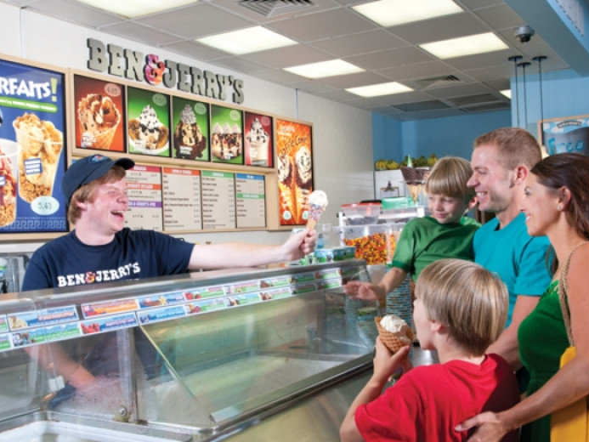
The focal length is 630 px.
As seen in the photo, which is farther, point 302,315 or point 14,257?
point 14,257

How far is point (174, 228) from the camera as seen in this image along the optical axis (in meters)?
6.01

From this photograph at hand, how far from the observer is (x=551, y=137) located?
23.5 ft

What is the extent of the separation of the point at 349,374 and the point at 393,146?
8.62 metres

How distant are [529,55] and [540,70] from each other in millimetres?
639

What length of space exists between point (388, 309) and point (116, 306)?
1.74 meters

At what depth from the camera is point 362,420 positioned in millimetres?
1370

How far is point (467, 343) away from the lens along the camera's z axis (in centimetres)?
149

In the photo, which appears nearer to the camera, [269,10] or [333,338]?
[333,338]

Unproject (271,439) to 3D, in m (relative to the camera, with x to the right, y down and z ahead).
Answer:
(-0.06, 0.55, 1.61)

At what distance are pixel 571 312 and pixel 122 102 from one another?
186 inches

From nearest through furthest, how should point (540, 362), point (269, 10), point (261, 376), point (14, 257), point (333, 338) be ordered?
point (540, 362), point (261, 376), point (333, 338), point (14, 257), point (269, 10)

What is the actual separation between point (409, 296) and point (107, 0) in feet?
10.4

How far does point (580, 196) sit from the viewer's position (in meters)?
1.50

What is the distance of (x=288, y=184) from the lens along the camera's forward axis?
759 centimetres

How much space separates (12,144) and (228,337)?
3.34 m

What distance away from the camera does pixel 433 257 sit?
249 centimetres

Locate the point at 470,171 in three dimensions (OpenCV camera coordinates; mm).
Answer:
(674, -190, 2414)

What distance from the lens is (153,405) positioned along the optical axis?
159 centimetres

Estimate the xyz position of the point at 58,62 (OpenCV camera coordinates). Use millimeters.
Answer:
(-1835, -1232, 4986)

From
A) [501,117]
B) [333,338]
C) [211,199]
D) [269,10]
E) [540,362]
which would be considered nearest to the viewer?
[540,362]

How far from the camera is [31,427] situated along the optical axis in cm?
159
